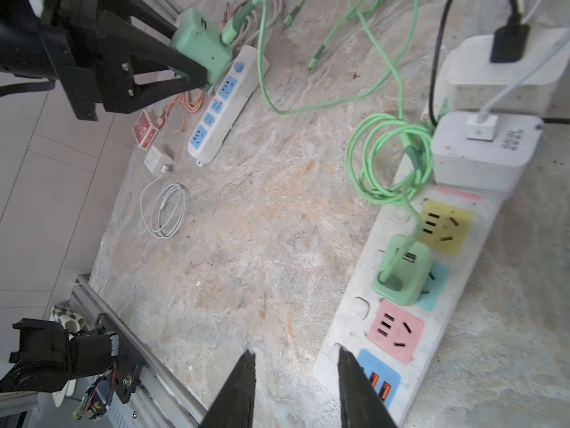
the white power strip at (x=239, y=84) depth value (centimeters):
39.4
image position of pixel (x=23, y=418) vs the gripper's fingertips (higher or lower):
lower
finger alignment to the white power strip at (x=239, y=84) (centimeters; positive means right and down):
[-9.7, -10.0]
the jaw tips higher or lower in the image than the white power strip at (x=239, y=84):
lower
